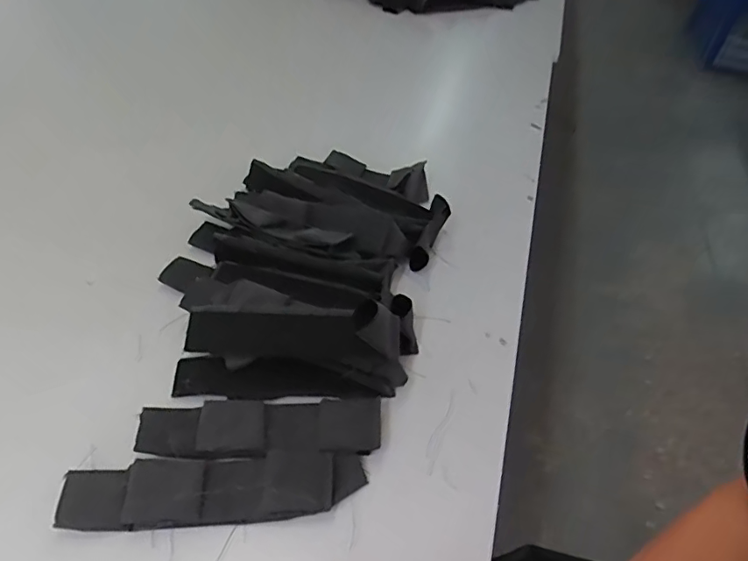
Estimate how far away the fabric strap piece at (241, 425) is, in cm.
43.4
